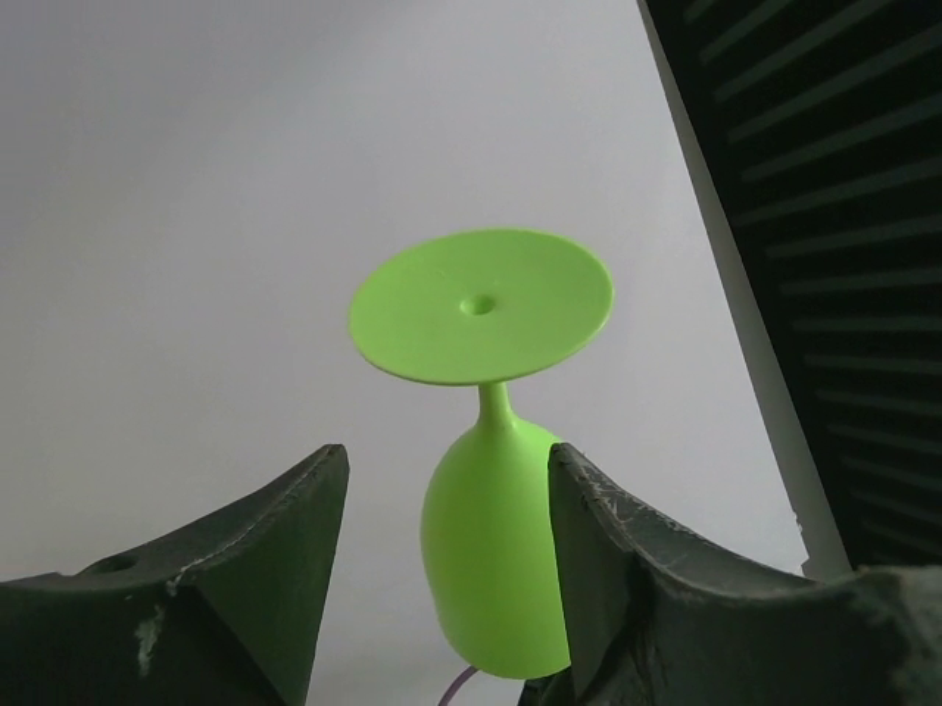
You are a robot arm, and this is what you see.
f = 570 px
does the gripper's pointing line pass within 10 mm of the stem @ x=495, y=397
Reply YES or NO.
NO
